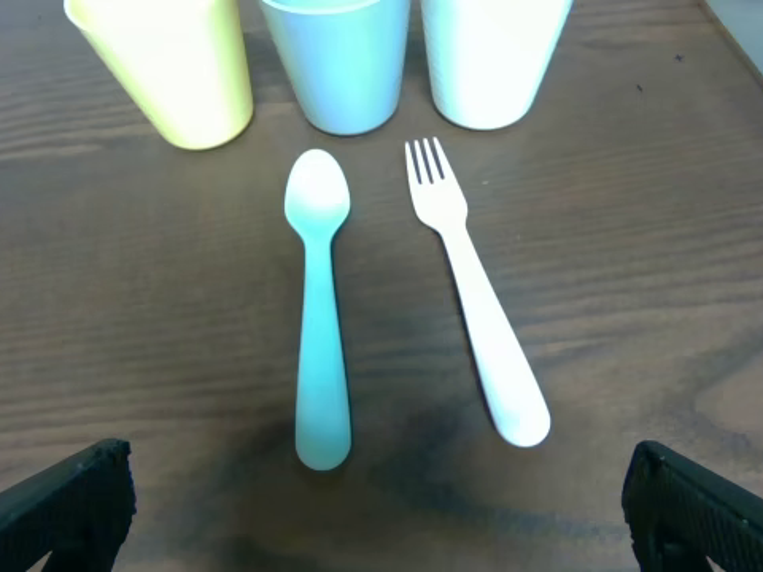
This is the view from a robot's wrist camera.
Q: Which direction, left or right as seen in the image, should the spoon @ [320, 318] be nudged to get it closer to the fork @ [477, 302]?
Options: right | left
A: right
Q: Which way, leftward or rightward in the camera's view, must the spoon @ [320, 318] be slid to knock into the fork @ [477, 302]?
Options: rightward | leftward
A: rightward
